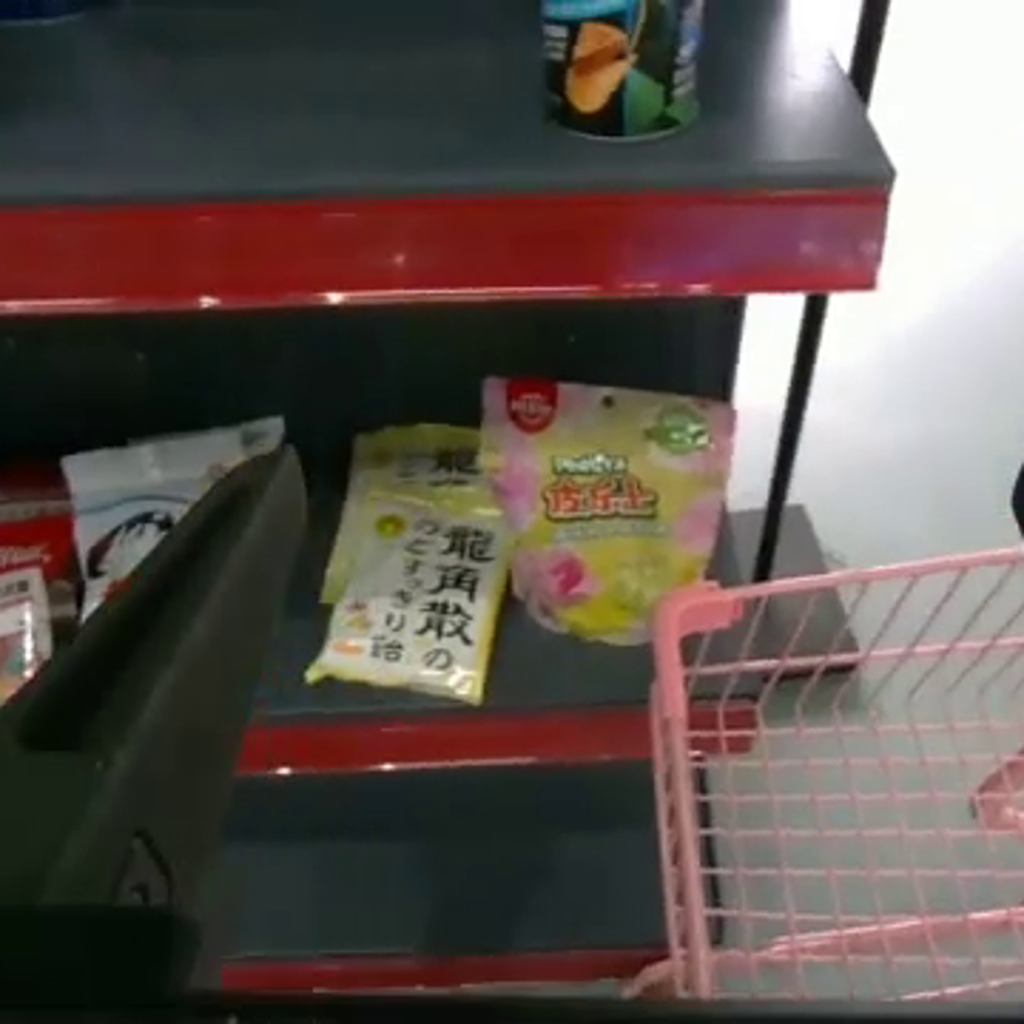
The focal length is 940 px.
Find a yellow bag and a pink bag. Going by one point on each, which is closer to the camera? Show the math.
Yellow bag: pixel (419, 570), depth ≈ 74.5 cm
Pink bag: pixel (601, 513), depth ≈ 65.8 cm
Depths: 65.8 < 74.5
Closer to the camera: pink bag
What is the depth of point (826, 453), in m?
1.617
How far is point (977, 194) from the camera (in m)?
2.071
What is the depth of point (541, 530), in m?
0.673
